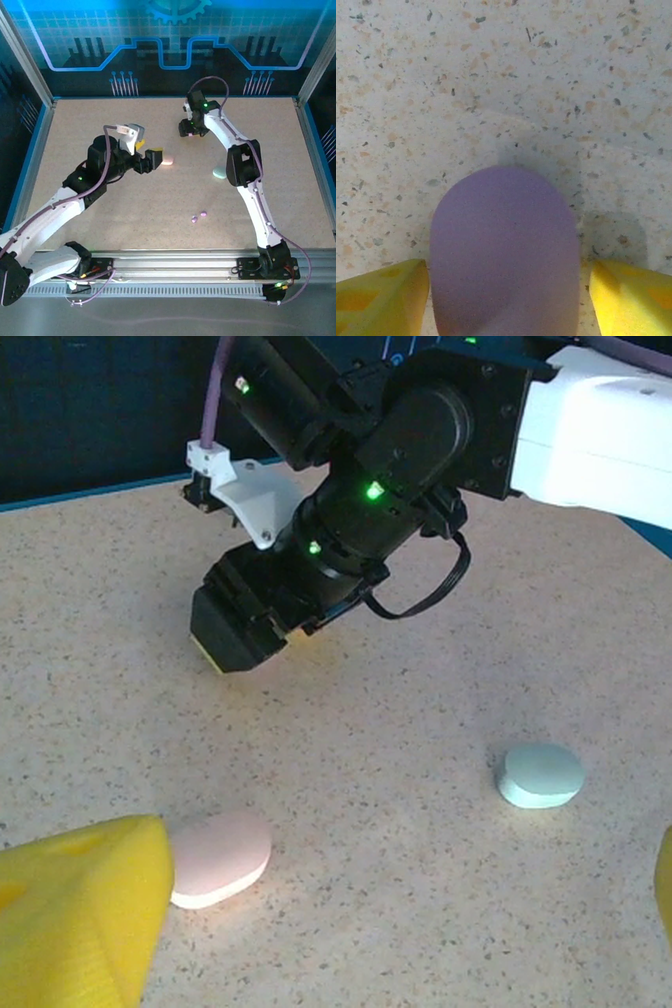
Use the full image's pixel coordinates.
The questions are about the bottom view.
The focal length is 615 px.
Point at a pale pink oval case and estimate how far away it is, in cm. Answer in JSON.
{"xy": [221, 854], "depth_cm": 32.2}
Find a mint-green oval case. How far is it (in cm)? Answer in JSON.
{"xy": [540, 774], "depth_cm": 41.4}
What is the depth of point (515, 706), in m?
0.48
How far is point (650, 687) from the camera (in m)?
0.54
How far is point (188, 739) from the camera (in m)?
0.39
